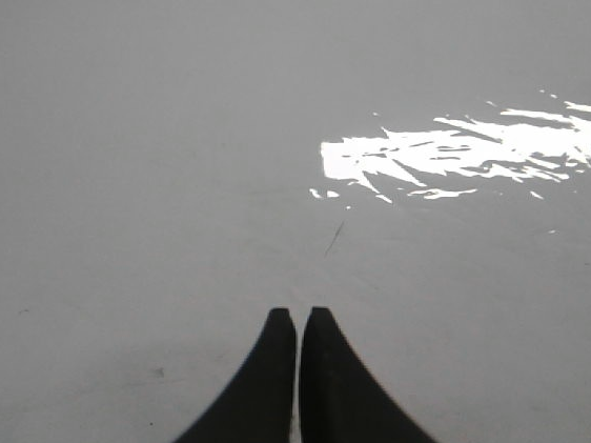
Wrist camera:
Depth reading at the board at (119,125) in mm? Roughly is fine.

Looks like 229 millimeters.

What is the distance between the camera and the spot at (135,356) in mm? Roughly is fine.

The depth is 188 millimeters.

What depth would a depth sensor at the camera report for the spot at (345,307) in mm? Roughly is fine.

I'd say 192 millimeters.

distance camera the spot at (257,149)
Give it in mm. Roughly is fine.

I'd say 224 millimeters.

distance camera the spot at (577,283)
Give it in mm. Roughly is fine.

The camera is 194 millimeters from the spot at (577,283).

Is the camera more than 97 millimeters away from the spot at (171,179)? True or false?

true

Give me the range from the camera to the spot at (535,316). Give it in mm. Roughly is fine.

About 189 millimeters.

